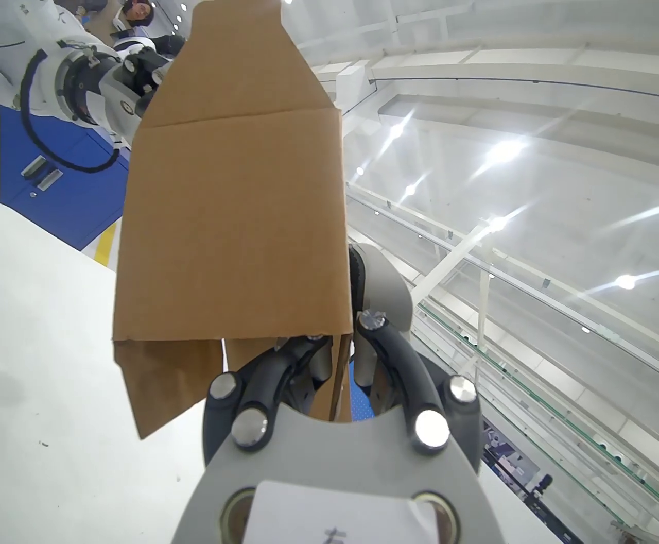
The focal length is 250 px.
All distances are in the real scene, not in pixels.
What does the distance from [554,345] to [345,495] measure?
6063mm

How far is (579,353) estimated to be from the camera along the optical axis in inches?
164.77

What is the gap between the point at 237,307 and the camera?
87mm

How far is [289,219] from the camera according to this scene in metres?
0.09

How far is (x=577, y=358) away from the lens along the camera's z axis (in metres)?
4.23

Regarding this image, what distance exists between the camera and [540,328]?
15.194ft

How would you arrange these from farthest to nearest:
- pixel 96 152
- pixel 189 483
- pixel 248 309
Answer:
pixel 96 152 → pixel 189 483 → pixel 248 309

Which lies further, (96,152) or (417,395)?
(96,152)

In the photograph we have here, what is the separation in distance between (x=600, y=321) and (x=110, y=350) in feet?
17.64

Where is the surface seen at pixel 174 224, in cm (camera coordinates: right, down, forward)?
(-6.4, -1.4, 9.0)

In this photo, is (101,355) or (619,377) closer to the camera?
(101,355)

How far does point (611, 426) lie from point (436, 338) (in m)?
3.34

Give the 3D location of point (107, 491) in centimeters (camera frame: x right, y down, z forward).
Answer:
(-31.6, 30.6, 27.5)

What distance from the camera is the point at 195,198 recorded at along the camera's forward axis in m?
0.09

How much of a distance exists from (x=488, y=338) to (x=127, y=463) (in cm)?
639.6

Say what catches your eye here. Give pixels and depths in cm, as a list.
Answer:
- carton (230, 232): 8.9 cm

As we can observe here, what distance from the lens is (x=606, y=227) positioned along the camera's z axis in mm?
3011

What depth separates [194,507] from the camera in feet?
0.15
